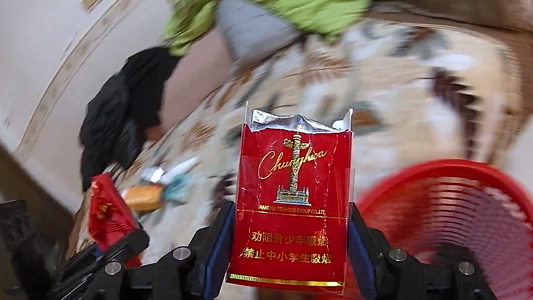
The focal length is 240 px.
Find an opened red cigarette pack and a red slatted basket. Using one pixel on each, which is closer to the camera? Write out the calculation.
Opened red cigarette pack: pixel (292, 211), depth ≈ 10.3 cm
Red slatted basket: pixel (470, 227), depth ≈ 18.7 cm
Depths: 10.3 < 18.7
Closer to the camera: opened red cigarette pack
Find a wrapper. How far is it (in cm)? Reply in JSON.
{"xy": [107, 219], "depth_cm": 15.3}
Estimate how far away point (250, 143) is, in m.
0.111
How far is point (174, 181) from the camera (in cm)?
45.9
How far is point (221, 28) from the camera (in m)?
0.737
